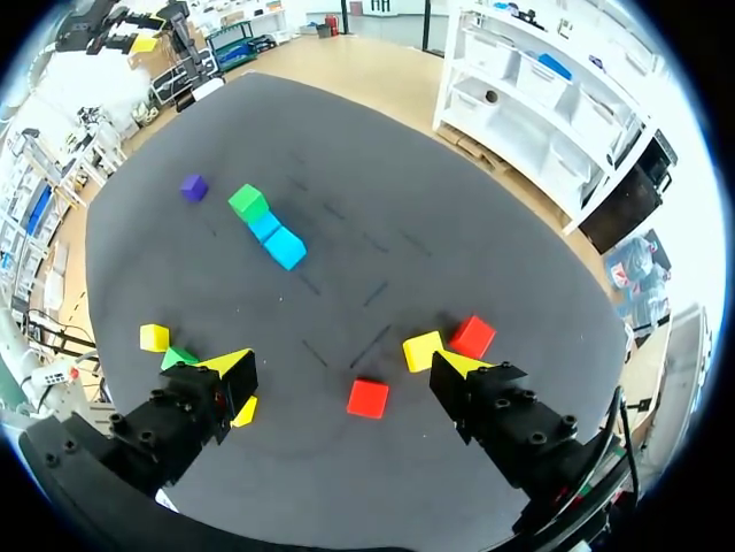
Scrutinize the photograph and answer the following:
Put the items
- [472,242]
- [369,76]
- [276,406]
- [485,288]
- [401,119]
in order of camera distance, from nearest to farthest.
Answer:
[276,406], [485,288], [472,242], [401,119], [369,76]

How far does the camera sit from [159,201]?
0.336 meters

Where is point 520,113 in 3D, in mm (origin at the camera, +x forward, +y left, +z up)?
(1148, -1201, 1101)

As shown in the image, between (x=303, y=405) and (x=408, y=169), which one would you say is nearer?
(x=303, y=405)

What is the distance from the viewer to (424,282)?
0.826 ft

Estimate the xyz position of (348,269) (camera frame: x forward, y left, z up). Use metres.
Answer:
(0.263, 0.004, -0.002)

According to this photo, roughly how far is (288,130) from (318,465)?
1.591 ft

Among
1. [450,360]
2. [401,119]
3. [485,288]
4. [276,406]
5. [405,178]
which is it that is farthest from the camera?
[401,119]

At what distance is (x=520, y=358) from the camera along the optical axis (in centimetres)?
21.0

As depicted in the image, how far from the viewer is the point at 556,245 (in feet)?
0.846

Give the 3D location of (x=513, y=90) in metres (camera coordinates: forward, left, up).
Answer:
(0.756, -0.806, 0.885)

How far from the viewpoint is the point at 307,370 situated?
22.3 centimetres

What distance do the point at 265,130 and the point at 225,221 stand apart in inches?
8.04

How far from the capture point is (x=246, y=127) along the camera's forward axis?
15.38 inches

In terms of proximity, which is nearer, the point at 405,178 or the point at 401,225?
the point at 401,225

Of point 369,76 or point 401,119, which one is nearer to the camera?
point 401,119

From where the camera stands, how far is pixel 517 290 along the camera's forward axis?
239 mm

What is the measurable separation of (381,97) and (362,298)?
192.8cm

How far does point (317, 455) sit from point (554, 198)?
1.577 meters

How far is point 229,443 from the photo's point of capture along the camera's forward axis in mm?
190

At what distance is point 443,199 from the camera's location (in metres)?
0.293

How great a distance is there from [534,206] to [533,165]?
0.833ft
